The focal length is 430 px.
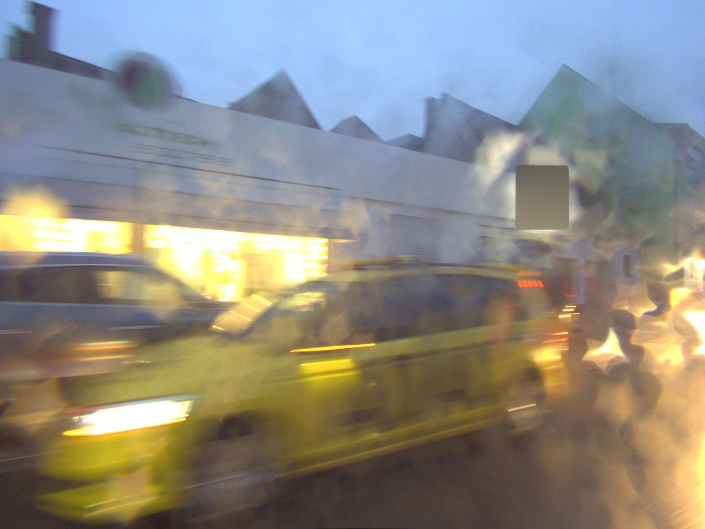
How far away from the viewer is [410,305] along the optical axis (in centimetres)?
362

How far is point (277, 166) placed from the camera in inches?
389

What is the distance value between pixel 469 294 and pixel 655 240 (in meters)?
23.1

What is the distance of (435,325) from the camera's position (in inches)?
144

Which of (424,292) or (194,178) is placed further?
(194,178)

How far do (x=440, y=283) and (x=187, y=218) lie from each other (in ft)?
18.5

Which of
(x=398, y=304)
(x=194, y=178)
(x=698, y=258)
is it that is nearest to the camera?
(x=398, y=304)

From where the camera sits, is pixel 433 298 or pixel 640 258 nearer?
pixel 433 298

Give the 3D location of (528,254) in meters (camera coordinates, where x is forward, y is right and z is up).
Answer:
(4.47, 1.83, 0.10)

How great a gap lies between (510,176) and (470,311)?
11.3 metres

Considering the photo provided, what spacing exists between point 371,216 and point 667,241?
18583 millimetres

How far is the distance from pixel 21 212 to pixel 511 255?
708 cm

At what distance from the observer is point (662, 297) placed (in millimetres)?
21573

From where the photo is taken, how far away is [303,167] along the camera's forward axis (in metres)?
10.2

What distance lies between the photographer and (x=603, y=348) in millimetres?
9059

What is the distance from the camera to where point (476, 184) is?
521 inches

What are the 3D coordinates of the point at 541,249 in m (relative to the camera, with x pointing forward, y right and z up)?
(4.75, 2.09, 0.16)

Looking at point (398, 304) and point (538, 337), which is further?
point (538, 337)

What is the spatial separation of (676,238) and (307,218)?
21.7m

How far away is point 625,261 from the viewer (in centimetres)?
2152

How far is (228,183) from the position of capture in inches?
341

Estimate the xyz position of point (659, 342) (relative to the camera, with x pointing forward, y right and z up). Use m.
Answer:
(9.56, 6.90, -1.68)

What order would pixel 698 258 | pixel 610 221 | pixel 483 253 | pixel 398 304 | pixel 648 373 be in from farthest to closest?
pixel 698 258, pixel 648 373, pixel 610 221, pixel 483 253, pixel 398 304
